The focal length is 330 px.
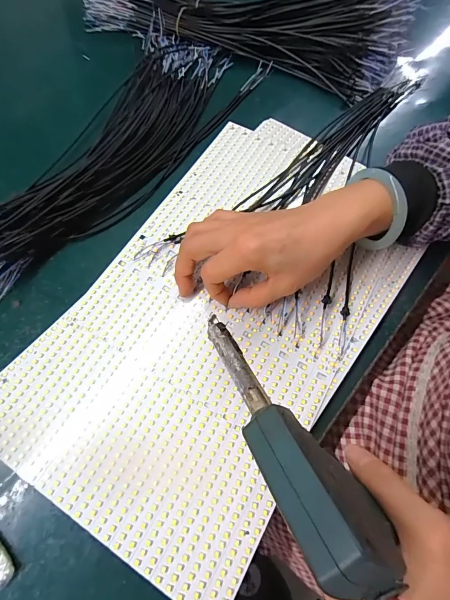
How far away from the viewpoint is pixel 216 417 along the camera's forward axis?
0.277m

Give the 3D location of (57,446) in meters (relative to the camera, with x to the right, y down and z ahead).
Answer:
(-0.134, 0.116, 0.262)

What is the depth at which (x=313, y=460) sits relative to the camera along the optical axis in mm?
175

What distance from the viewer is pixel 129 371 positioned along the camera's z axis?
11.34 inches

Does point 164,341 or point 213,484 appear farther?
point 164,341

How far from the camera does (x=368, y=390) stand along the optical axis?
0.362m

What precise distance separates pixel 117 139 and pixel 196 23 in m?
0.247

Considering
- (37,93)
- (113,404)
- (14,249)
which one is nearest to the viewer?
(113,404)

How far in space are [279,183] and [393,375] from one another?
23.7cm

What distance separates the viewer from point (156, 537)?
242 millimetres

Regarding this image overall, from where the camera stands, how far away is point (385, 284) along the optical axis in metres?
0.331

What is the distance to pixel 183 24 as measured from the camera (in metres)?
0.482

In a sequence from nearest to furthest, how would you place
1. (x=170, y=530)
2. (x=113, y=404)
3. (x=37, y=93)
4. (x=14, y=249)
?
(x=170, y=530) < (x=113, y=404) < (x=14, y=249) < (x=37, y=93)

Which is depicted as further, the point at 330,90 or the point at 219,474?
the point at 330,90

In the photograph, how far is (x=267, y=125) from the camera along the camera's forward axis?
0.413 meters

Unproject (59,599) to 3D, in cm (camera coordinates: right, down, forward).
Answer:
(-12.0, 21.4, 24.0)

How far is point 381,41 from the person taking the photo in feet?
1.409

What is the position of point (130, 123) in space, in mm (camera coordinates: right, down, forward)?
(-118, -218, 399)

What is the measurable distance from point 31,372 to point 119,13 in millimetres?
548

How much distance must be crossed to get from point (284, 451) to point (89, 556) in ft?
0.634

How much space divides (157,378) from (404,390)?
24.7 cm

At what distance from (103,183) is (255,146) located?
185mm

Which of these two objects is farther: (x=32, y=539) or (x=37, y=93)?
(x=37, y=93)
